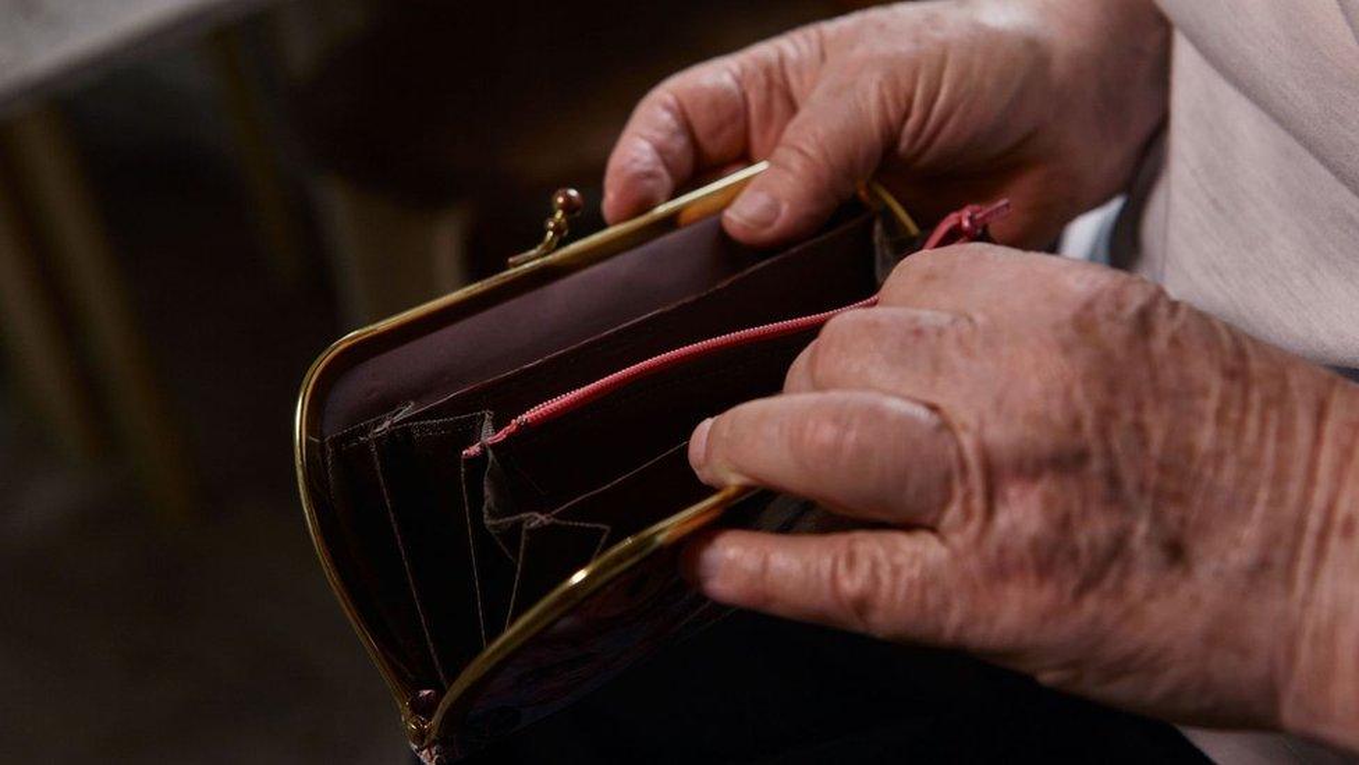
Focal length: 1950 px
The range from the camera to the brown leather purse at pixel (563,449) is 48.5cm.
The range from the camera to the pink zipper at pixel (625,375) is 48.0cm.
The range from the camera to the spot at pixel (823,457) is 43.9cm.
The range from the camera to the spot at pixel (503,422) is 48.7cm.
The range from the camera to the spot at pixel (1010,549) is 43.8cm.
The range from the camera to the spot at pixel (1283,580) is 43.5cm.
